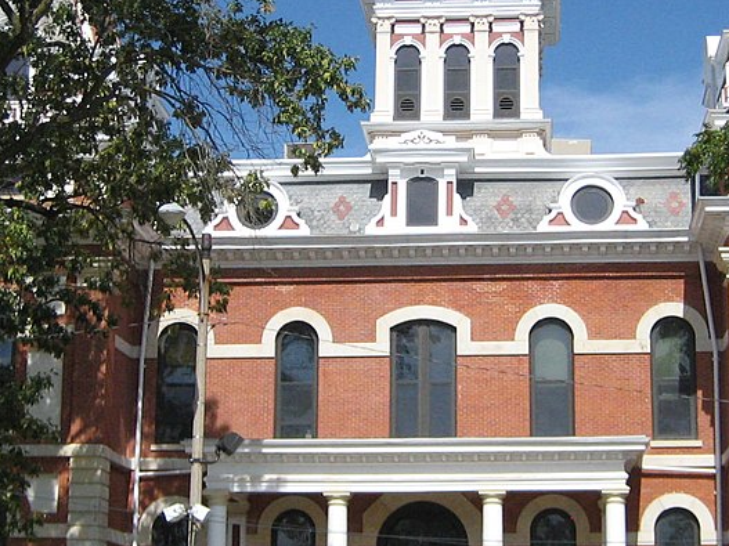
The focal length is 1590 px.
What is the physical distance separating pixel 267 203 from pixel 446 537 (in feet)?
28.5

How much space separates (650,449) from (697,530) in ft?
6.24

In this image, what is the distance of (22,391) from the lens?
92.2 ft

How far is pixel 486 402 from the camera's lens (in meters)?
34.1

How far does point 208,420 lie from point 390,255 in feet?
17.6

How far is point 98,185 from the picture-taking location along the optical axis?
2710cm

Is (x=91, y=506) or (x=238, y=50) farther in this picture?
(x=91, y=506)

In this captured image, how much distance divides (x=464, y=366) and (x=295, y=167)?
9713mm

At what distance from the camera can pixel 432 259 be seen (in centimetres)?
3473

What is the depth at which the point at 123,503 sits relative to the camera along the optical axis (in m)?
34.2

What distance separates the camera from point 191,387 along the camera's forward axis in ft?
114

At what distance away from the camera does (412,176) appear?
3544cm

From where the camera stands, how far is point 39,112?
2673 centimetres

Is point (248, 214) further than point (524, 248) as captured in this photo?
No

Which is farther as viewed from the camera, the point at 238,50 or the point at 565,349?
the point at 565,349

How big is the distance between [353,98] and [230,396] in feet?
35.2

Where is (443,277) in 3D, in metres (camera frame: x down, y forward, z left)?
(0.09, 34.78, -1.73)

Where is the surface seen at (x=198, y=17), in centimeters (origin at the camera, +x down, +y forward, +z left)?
(-415, 2587, 269)

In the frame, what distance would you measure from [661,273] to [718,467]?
4369mm

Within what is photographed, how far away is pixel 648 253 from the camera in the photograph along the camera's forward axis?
3401 centimetres

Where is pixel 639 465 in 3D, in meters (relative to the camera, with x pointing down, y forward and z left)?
(3.97, 32.66, -5.68)
